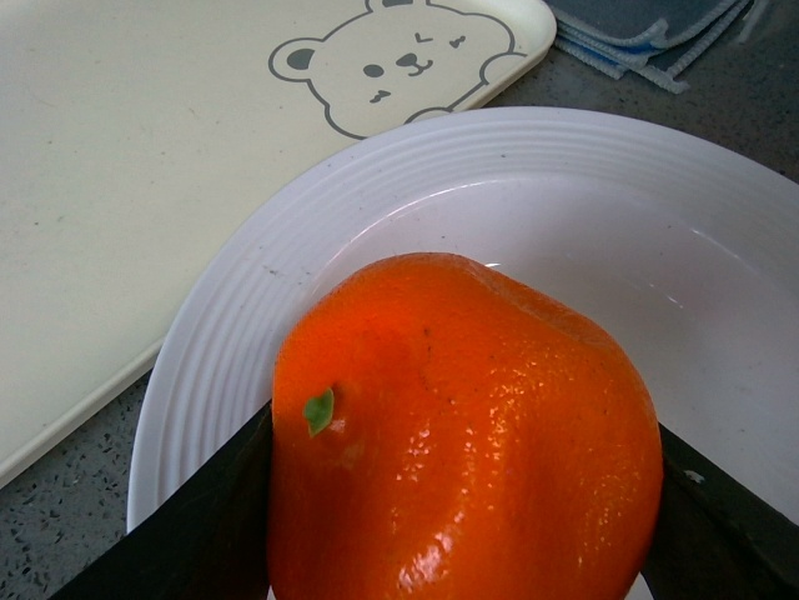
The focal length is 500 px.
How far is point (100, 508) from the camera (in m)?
0.14
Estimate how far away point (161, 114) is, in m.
0.23
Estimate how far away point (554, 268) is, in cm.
16.9
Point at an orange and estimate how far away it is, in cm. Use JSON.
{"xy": [483, 463], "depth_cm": 6.6}
